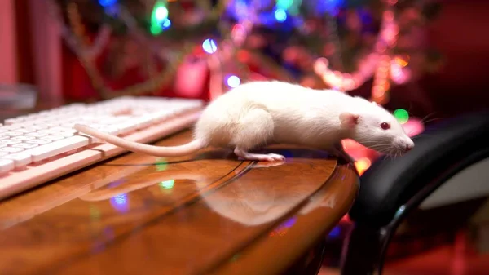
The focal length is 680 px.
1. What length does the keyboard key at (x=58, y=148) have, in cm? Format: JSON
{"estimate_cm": 3.6}
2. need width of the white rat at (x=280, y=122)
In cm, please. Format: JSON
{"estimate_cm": 5.1}
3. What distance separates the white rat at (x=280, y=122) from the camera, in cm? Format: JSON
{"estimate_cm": 45.9}
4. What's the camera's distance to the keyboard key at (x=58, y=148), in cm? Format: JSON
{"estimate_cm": 40.6}
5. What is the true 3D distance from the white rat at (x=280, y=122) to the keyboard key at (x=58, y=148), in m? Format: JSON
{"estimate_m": 0.147}
